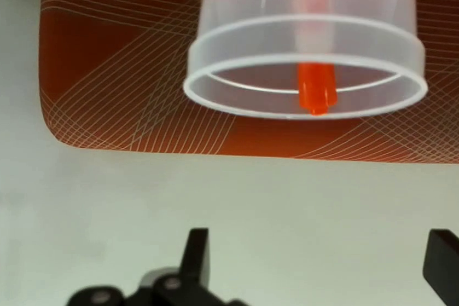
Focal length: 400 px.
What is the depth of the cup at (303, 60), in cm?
13.5
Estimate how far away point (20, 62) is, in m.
0.948
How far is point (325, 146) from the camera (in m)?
0.886
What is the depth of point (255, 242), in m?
1.038
